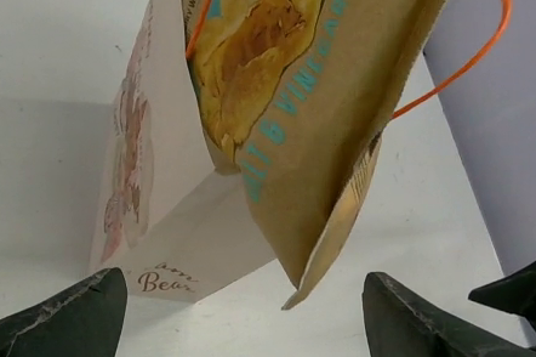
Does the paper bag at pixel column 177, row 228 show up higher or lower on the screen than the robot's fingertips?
higher
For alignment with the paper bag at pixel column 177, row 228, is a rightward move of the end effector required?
no
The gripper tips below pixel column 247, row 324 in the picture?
no
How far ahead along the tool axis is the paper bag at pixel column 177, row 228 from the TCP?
0.105 meters
